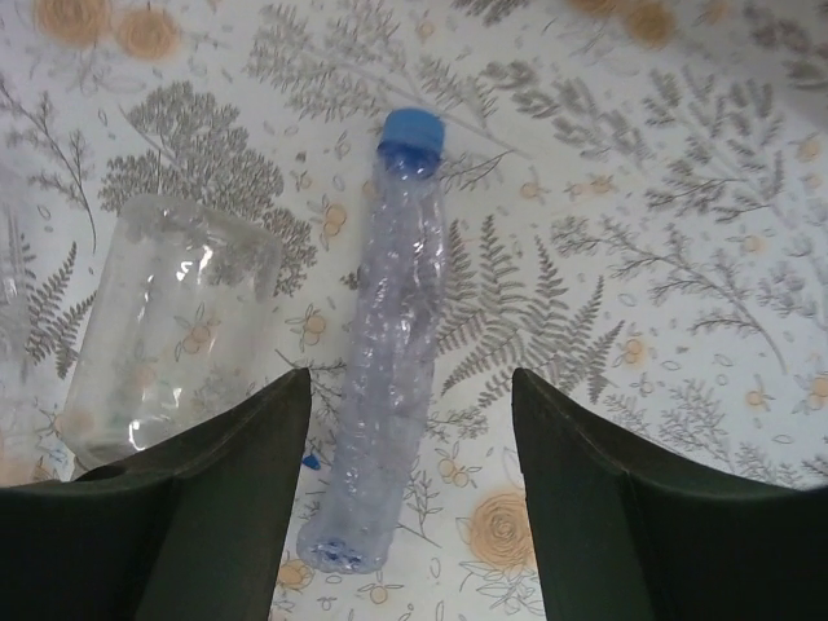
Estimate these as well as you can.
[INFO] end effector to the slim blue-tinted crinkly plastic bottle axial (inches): 3.5
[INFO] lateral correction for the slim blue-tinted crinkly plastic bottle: left
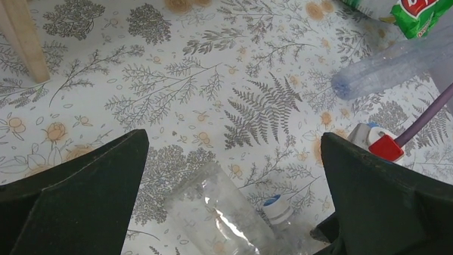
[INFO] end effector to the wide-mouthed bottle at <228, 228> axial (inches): 0.6
